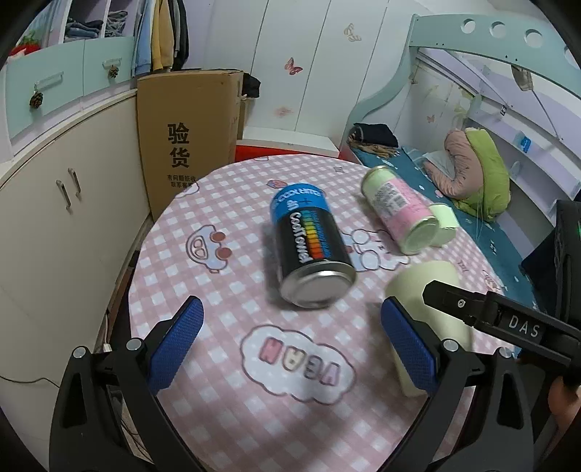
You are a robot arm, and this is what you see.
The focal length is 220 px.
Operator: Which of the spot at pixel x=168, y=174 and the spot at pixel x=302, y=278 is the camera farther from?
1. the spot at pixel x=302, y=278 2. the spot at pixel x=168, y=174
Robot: 2
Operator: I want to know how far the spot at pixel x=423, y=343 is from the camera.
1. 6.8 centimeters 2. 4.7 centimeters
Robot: 1
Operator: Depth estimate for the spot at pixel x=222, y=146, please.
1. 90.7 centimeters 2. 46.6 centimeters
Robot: 1
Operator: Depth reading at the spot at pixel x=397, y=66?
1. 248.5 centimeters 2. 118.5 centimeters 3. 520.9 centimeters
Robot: 2
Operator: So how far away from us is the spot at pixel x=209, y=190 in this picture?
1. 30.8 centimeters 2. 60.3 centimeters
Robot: 1
